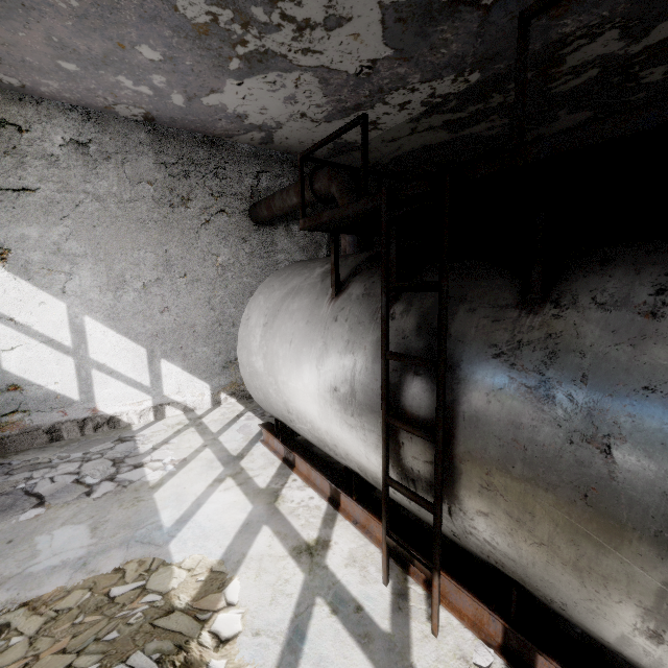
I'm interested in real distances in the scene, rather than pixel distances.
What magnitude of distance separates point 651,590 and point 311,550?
130 inches

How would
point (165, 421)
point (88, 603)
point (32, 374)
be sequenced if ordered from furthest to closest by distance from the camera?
point (165, 421) > point (32, 374) > point (88, 603)

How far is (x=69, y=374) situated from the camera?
717 cm

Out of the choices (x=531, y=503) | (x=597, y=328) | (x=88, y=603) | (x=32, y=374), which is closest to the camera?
(x=597, y=328)

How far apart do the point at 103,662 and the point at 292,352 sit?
3316 mm

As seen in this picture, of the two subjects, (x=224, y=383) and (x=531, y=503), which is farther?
(x=224, y=383)

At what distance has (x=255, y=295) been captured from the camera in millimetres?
6398

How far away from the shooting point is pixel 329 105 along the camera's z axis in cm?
702

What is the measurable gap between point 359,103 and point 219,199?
4.06 metres

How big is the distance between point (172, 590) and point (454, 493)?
310 centimetres

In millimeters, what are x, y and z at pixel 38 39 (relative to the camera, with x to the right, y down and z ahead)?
(-4392, -4376, 4957)

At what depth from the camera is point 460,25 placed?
4.89 meters

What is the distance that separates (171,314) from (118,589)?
19.3 feet

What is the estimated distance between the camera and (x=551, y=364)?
2.14 metres

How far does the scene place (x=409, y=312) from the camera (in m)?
3.22

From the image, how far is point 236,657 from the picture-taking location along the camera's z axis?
9.62ft

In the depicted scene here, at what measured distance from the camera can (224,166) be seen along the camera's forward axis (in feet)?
28.1

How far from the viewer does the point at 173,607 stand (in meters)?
3.28

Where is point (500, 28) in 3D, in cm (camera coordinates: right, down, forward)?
(248, -455, 497)

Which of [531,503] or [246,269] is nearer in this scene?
[531,503]

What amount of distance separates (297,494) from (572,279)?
4621mm

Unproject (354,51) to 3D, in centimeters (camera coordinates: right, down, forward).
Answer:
(33, -456, 539)

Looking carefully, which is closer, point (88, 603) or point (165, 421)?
point (88, 603)
